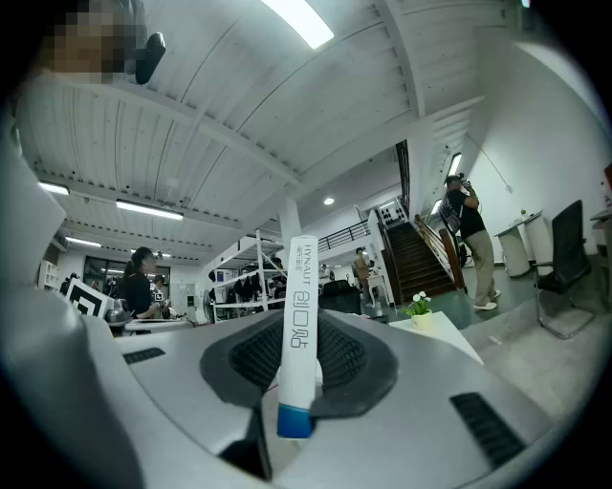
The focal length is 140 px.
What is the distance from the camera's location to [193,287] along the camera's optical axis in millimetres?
4797

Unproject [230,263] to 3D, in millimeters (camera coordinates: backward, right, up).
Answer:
(-2760, -1488, -453)

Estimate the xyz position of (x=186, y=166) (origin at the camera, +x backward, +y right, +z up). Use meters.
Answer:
(-1.627, -1.697, 1.083)

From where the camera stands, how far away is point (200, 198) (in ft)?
7.563

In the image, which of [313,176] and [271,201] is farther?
[271,201]

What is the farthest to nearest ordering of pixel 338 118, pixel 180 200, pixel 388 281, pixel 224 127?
pixel 388 281 → pixel 180 200 → pixel 338 118 → pixel 224 127

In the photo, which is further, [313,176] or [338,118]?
[313,176]

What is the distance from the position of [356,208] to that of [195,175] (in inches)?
305.43

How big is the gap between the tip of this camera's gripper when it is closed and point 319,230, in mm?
8842

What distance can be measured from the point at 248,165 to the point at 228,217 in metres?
1.578

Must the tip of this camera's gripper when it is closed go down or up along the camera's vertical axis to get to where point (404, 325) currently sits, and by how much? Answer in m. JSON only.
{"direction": "down", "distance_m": 0.443}

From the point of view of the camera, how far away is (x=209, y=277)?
2.934m

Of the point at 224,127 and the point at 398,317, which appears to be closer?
the point at 224,127

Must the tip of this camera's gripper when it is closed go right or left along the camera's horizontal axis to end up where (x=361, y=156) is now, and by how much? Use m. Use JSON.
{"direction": "right", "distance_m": 0.814}

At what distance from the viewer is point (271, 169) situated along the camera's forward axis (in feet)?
6.241

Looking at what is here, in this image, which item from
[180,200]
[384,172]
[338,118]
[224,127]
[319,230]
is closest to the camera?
[224,127]

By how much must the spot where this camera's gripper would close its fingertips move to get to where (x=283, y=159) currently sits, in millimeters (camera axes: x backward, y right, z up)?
(-1865, -293, 1273)

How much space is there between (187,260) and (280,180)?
17.651 feet

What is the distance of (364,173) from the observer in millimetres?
6505

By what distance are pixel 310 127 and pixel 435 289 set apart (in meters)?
3.769

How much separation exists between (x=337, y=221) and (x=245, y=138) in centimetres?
738.3

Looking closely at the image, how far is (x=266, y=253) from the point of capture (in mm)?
2639

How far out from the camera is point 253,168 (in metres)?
2.030

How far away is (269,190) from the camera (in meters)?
2.577

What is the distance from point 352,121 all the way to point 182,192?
2.907 m

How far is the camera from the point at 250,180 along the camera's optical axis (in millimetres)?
2231

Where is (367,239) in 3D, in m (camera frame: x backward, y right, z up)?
(-6.919, 3.208, 0.089)
